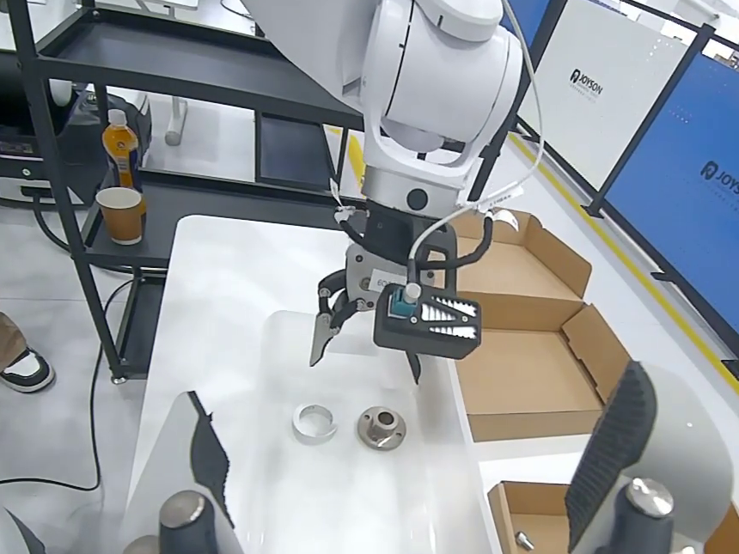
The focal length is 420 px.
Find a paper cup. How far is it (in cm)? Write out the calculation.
Pixel: (119, 203)
Edges: (118, 187), (120, 243)
Apparent span = √((120 - 118)² + (243 - 187)²) = 56 px
Physical span ≈ 10.8 cm
Depth = focal length · physical span / apparent span = 420 · 10.8 / 56 = 81.0 cm
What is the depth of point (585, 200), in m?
2.641
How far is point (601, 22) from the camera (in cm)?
252.4
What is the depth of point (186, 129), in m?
1.703
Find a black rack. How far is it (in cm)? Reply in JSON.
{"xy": [119, 48], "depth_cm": 65.1}
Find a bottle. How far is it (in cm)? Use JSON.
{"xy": [119, 140], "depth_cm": 77.4}
